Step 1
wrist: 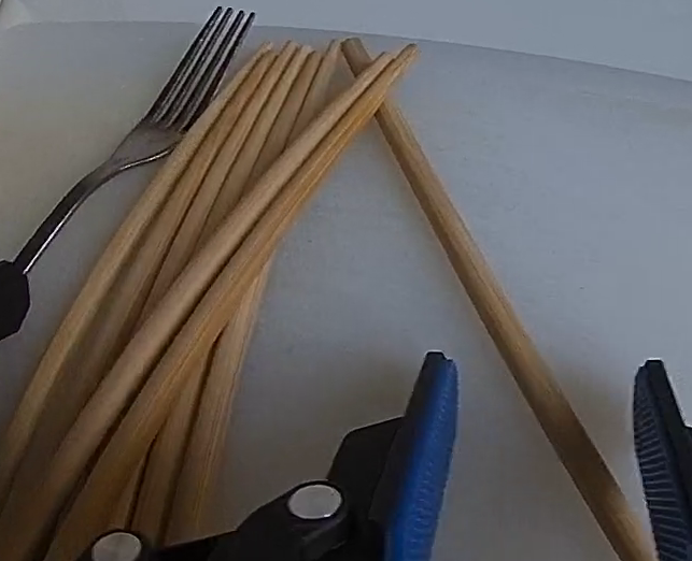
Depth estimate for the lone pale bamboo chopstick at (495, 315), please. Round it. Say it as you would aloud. Five inches.
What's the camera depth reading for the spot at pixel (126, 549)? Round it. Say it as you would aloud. Three inches.
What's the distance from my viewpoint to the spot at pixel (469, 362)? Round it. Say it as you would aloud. Five inches.
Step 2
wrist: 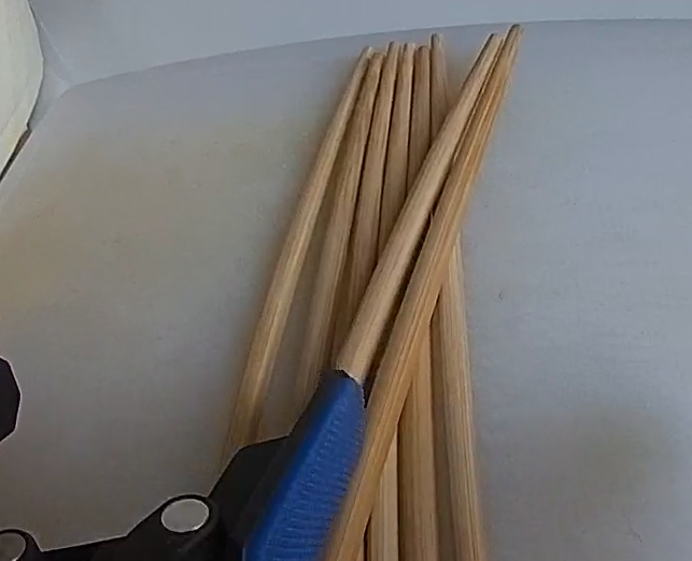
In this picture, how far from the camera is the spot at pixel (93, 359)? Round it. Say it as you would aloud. Seven inches.
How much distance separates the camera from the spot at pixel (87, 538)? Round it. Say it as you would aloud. Six inches.
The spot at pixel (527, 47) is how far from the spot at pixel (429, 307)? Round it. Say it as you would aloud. Four inches.
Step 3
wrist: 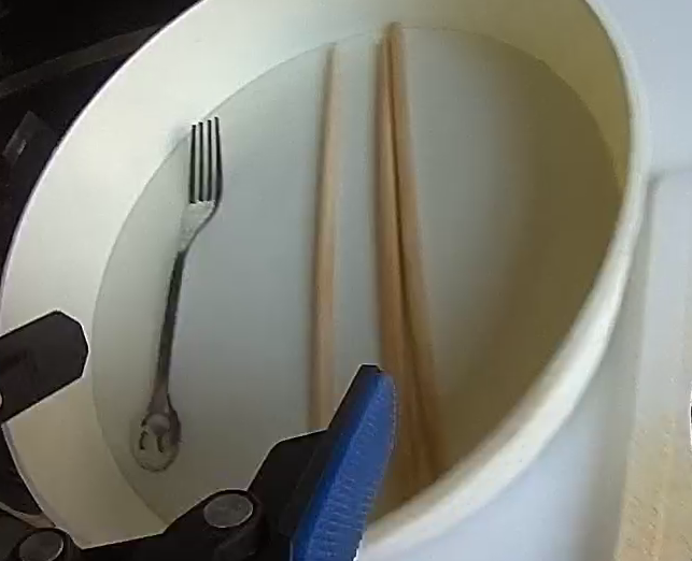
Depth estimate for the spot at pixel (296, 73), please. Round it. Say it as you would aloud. Fourteen inches.
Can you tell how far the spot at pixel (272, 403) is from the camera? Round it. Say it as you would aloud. Ten inches.
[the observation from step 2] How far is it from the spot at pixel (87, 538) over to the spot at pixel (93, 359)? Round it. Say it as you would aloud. Two inches.
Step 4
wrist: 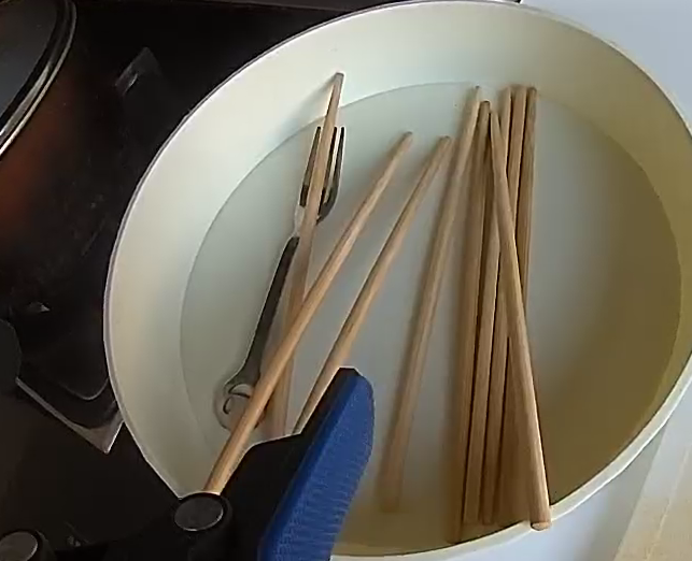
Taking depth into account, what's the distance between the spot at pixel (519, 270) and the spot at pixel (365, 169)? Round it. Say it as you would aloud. Four inches.
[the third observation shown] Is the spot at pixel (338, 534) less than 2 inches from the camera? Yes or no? No.
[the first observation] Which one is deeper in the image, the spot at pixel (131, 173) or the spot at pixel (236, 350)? The spot at pixel (131, 173).
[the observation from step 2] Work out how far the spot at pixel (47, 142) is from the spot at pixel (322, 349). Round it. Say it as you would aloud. Seven inches.
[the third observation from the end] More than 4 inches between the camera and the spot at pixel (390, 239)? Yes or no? Yes.
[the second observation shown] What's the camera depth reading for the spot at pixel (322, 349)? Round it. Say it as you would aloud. Six inches.
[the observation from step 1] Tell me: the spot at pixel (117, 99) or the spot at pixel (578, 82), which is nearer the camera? The spot at pixel (578, 82).
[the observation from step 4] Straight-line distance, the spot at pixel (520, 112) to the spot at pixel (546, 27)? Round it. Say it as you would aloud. Two inches.
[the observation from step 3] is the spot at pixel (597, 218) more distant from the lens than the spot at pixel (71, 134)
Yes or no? No.
